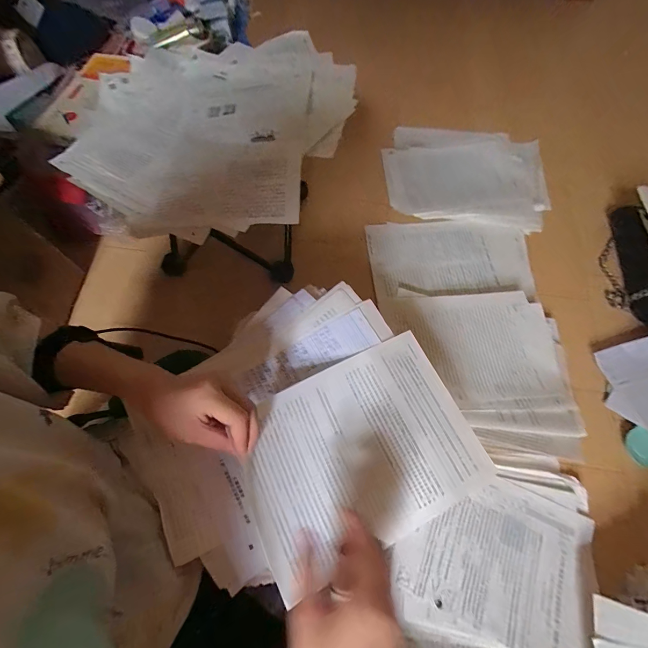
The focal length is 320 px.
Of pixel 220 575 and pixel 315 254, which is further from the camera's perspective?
pixel 315 254

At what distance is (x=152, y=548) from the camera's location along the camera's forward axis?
334 millimetres

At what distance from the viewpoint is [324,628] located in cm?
22.5

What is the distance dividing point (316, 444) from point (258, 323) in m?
0.172

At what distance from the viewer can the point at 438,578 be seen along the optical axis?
17.15 inches

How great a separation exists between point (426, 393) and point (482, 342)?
22.5 centimetres

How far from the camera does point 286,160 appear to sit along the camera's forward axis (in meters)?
0.416

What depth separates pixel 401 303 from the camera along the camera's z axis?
1.938 feet

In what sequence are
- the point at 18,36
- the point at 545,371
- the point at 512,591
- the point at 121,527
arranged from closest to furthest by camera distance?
the point at 121,527 < the point at 512,591 < the point at 545,371 < the point at 18,36

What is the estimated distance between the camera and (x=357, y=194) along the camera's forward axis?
2.065 feet

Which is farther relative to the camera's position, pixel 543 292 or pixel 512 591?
pixel 543 292

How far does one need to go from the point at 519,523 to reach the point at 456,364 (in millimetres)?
238

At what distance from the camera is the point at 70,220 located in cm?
63.7

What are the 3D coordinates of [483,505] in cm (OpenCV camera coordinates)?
(23.3, 26.6, 47.2)

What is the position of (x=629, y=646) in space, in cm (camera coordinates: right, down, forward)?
(33.5, 35.4, 35.5)

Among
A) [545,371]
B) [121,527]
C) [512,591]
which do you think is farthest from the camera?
[545,371]

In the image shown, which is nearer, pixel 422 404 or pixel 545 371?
pixel 422 404

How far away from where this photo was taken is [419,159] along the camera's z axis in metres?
0.751

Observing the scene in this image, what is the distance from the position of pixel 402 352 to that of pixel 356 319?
0.239 feet

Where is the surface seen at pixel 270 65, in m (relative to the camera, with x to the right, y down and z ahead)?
(-0.084, -0.403, 0.505)

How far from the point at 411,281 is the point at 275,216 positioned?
0.346 metres

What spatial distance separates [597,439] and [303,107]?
681 mm

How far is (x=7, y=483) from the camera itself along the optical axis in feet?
0.674
